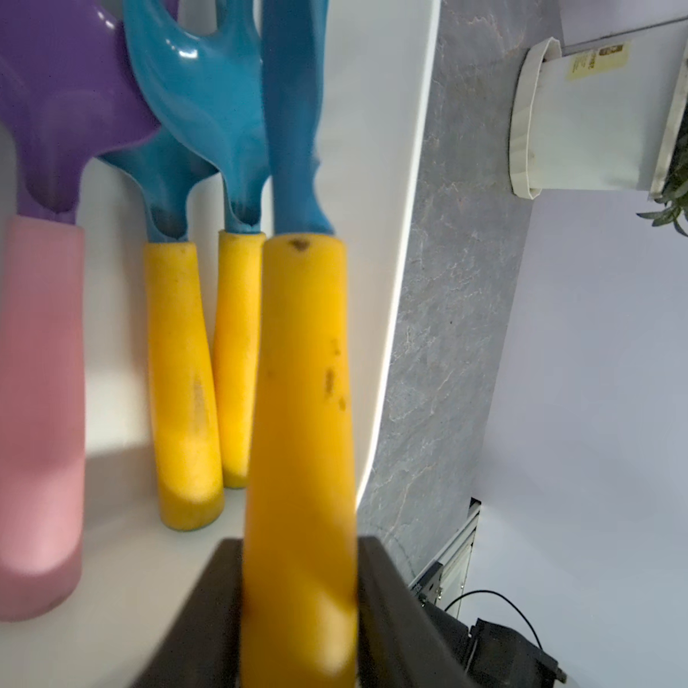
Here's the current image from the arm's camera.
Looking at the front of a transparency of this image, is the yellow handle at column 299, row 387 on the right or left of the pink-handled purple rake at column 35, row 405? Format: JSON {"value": "right"}
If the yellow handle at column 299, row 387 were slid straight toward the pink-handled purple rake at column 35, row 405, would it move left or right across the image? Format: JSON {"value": "left"}
